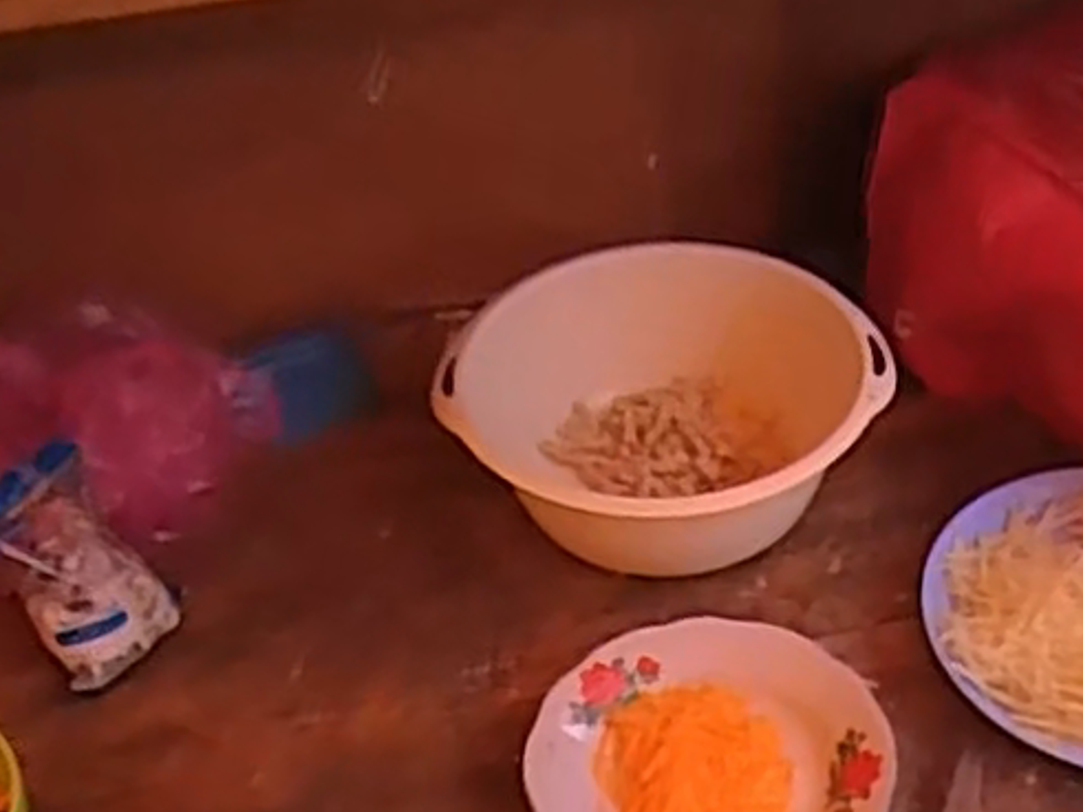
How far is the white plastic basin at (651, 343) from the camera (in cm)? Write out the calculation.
Opposite edges: (428, 392), (897, 389)
Real span ≈ 28.7 cm
Apparent span = sqrt((897 - 428)^2 + (392 - 389)^2) = 469 px
Focal length ≈ 1490 px
Depth = focal length * real span / apparent span = 1490 * 28.7 / 469 = 91.2 cm
